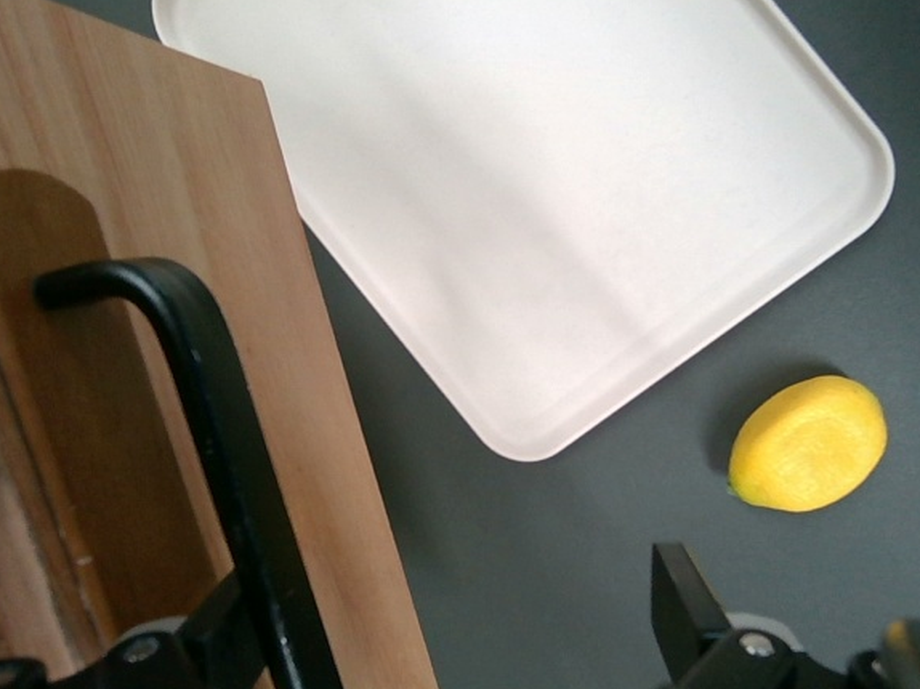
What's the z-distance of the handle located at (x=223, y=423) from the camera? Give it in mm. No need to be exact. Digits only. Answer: 112
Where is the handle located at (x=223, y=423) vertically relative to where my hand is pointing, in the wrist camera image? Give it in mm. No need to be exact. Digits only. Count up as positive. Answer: 43
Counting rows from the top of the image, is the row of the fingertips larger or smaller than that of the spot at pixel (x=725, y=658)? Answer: smaller
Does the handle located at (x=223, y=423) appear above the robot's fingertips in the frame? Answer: yes
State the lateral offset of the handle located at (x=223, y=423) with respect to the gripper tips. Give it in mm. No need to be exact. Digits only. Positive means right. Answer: -41
